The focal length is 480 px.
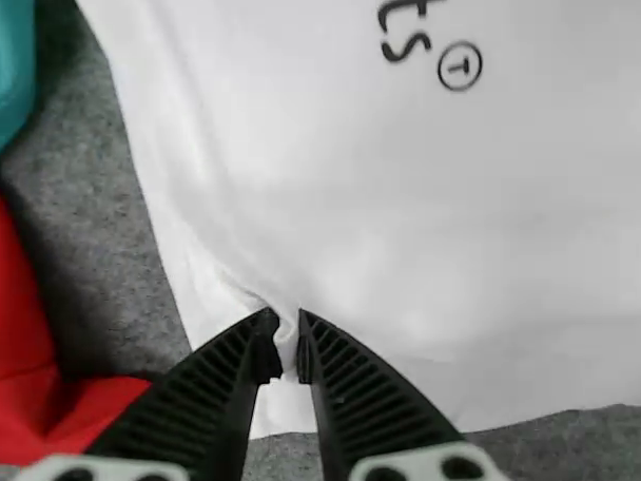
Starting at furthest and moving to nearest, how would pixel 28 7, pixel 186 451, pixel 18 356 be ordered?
pixel 18 356, pixel 28 7, pixel 186 451

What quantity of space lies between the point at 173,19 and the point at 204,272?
6.9 cm

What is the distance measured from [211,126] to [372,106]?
1.74 inches

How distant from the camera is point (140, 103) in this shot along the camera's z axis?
12.7cm

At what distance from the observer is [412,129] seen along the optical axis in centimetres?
13.4

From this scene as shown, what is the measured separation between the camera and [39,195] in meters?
0.142

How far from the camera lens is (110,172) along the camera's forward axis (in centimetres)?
14.0

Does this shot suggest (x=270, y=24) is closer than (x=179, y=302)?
Yes

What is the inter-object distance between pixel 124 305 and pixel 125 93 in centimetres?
6.9

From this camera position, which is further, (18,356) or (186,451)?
(18,356)

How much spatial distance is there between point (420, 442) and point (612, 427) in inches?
5.47

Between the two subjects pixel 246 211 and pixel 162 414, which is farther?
pixel 246 211

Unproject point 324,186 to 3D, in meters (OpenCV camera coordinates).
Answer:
(0.001, -0.016, 0.137)

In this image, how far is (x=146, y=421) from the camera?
8.6cm

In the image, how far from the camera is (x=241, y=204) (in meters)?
0.138

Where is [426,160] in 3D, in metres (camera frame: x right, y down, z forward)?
(0.030, -0.022, 0.137)

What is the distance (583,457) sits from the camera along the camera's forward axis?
187 mm

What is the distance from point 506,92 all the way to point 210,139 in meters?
0.081

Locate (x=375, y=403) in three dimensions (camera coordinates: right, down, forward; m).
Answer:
(0.010, 0.031, 0.092)

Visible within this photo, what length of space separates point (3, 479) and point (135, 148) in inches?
5.97

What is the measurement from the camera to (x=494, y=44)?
4.98 inches

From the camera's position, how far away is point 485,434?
0.179 metres

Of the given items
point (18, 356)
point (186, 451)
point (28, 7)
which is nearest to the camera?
point (186, 451)
